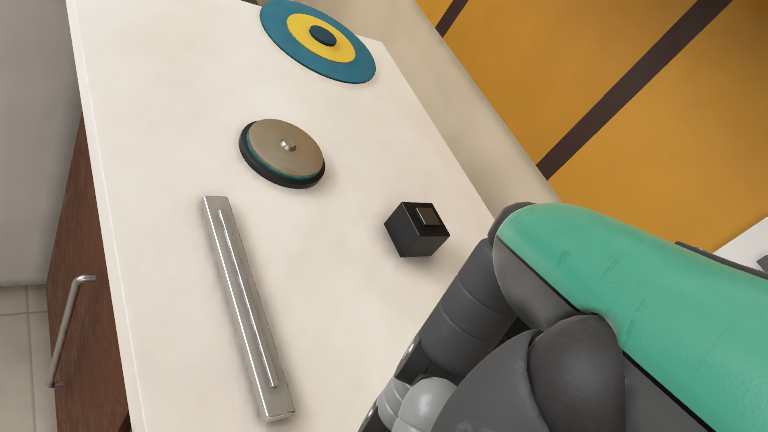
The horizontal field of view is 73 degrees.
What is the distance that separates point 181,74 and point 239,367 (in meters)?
0.437

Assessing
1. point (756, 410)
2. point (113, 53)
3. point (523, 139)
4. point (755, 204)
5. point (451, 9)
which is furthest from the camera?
point (451, 9)

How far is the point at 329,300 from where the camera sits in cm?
59.5

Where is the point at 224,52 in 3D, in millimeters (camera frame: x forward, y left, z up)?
(811, 249, 255)

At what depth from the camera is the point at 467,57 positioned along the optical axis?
139.0cm

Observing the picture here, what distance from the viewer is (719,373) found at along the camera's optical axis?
7.0 cm

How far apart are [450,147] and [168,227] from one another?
3.569 ft

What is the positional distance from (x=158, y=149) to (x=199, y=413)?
1.041 feet

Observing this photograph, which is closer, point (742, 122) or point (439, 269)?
point (439, 269)

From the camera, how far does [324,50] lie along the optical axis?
3.172 feet

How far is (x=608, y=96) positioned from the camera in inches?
42.78

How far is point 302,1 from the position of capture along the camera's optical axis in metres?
2.199

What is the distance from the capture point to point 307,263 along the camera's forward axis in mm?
615

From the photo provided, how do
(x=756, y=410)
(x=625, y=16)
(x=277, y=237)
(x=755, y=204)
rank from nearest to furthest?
(x=756, y=410), (x=277, y=237), (x=755, y=204), (x=625, y=16)

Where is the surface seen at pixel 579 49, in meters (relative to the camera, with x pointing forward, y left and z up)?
(1.139, -0.429, 0.366)

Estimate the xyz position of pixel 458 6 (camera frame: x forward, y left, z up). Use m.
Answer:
(1.418, -0.204, 0.573)

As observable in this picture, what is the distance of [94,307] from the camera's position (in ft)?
2.679

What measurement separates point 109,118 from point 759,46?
39.88 inches

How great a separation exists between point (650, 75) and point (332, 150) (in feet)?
2.197

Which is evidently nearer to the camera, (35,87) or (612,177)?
(35,87)

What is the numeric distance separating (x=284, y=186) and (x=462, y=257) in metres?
0.289

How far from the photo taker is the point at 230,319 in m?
0.514

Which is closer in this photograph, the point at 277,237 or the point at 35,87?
the point at 277,237
